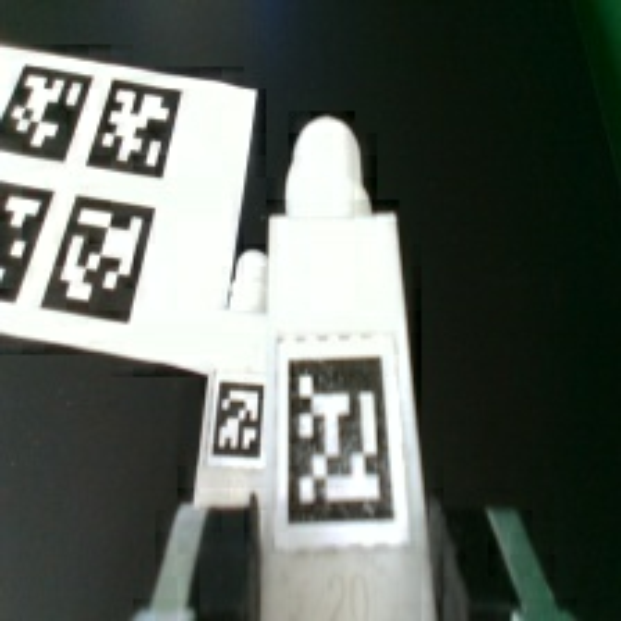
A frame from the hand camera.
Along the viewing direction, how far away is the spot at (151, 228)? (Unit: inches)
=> 10.1 inches
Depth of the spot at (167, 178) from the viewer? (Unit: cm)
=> 27.2 centimeters
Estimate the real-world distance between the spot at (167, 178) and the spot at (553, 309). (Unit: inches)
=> 9.3 inches
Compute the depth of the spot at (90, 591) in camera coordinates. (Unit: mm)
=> 187 millimeters
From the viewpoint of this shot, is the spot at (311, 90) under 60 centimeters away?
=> yes
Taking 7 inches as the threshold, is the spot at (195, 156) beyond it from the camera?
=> yes
